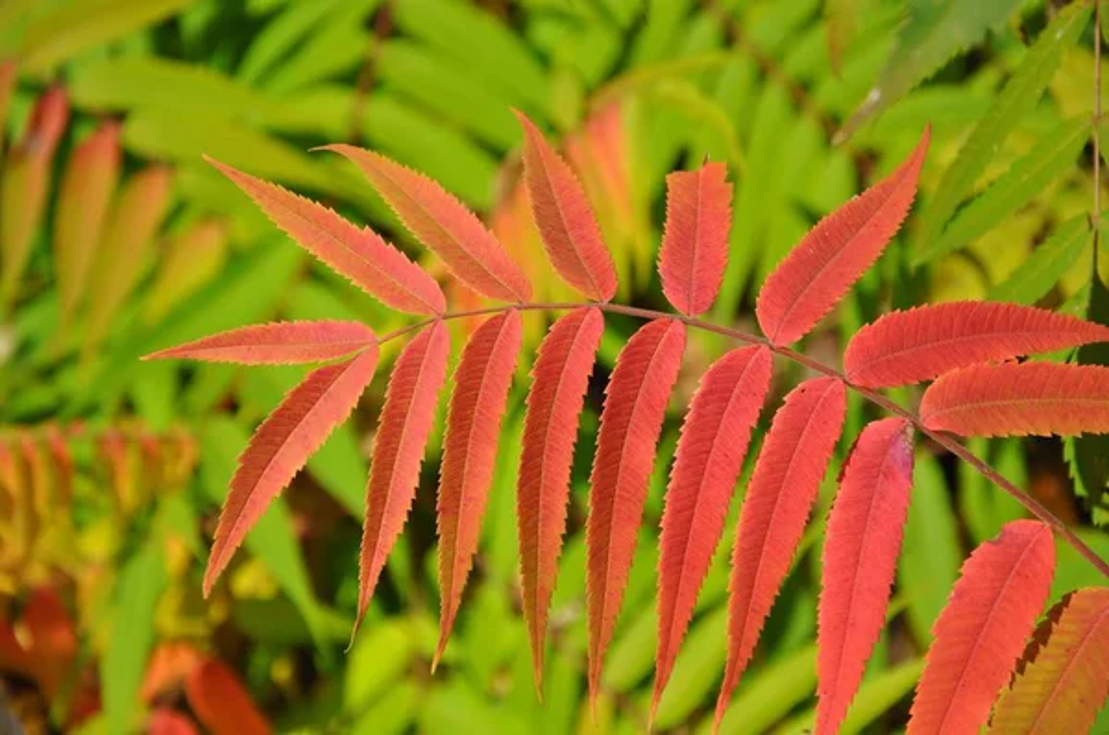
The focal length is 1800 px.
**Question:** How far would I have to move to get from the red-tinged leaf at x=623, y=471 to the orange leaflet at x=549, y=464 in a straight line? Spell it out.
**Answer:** Two centimetres

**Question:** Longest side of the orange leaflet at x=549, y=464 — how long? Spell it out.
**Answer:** Nine centimetres

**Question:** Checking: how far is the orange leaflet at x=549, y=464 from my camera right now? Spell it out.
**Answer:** Forty-four centimetres

